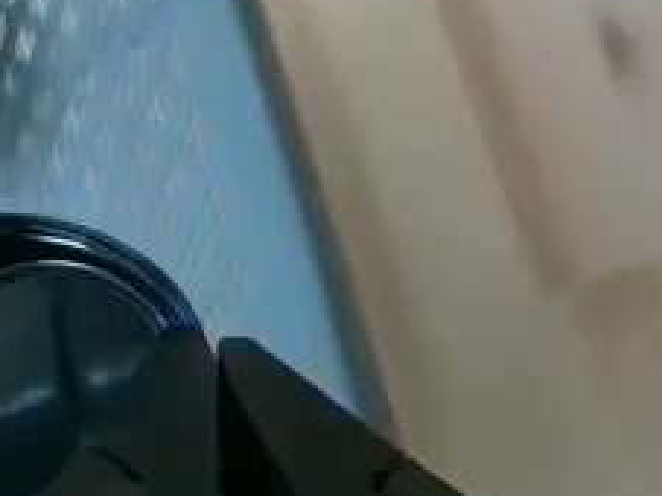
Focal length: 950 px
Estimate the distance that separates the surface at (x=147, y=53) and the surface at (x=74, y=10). The direct distance between the surface at (x=147, y=53) and the surface at (x=74, y=10) works out to 2.5 centimeters.
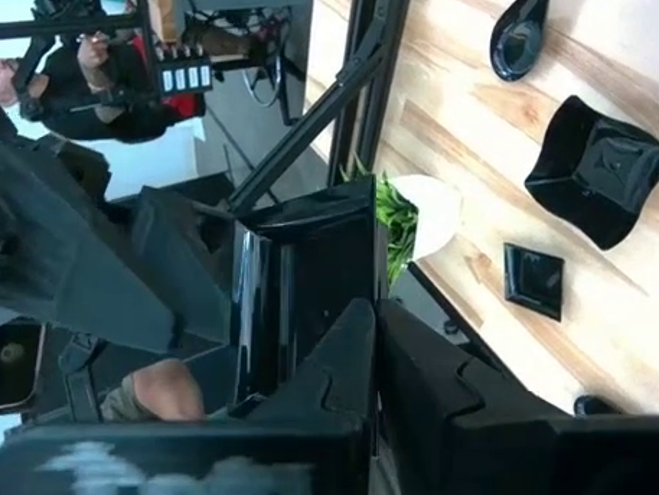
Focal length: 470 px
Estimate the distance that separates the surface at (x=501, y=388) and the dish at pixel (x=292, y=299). The direct distance between the surface at (x=501, y=388) and the dish at pixel (x=292, y=299) works out to 8.7 centimeters.
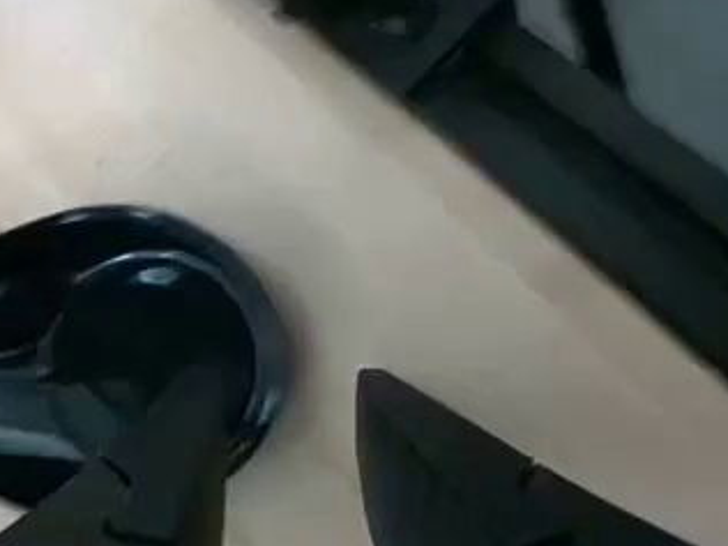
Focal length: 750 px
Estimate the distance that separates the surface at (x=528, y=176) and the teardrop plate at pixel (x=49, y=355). The direct distance between the surface at (x=528, y=176) and the teardrop plate at pixel (x=49, y=355) works out to 8.3 centimeters.
